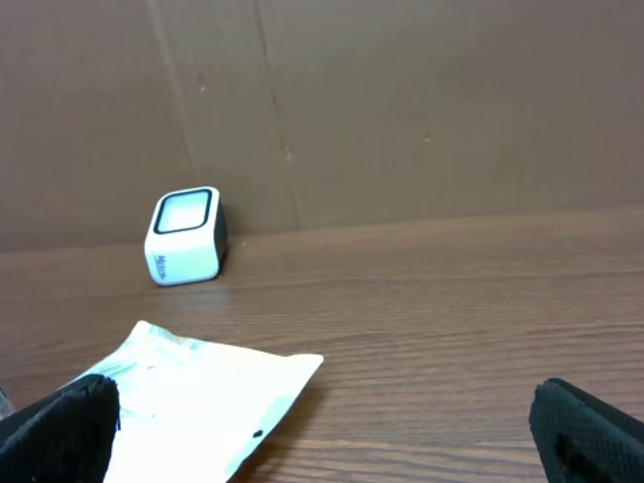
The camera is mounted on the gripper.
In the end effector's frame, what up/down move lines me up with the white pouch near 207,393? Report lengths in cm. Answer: down 17.3 centimetres
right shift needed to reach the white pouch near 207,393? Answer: no
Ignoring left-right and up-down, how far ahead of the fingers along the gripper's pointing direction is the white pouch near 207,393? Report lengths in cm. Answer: 18.0 centimetres
